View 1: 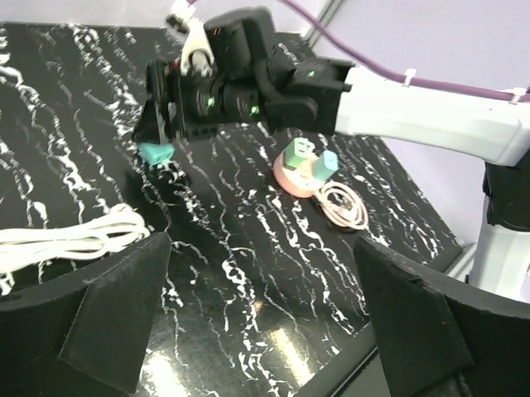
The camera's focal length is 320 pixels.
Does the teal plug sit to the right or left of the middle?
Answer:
left
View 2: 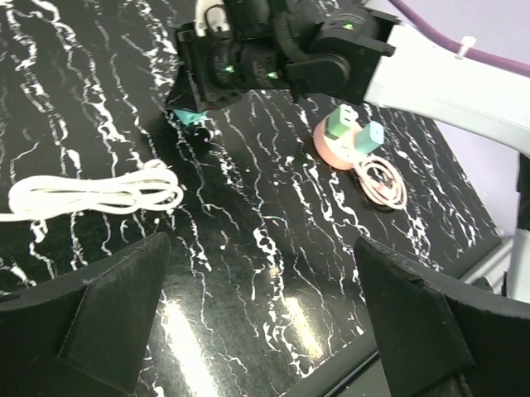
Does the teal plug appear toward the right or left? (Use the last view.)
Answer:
right
